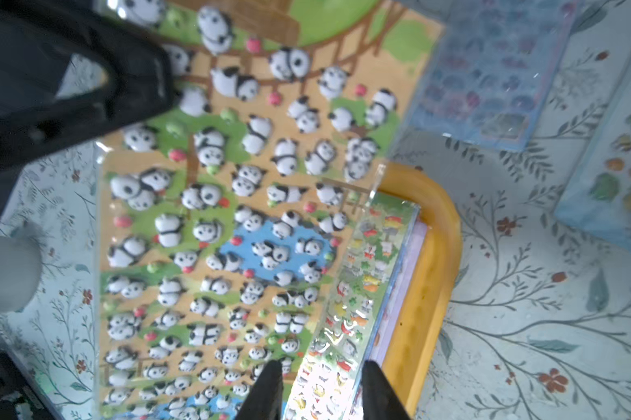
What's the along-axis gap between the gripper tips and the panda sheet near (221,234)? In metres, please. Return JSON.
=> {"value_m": 0.029}
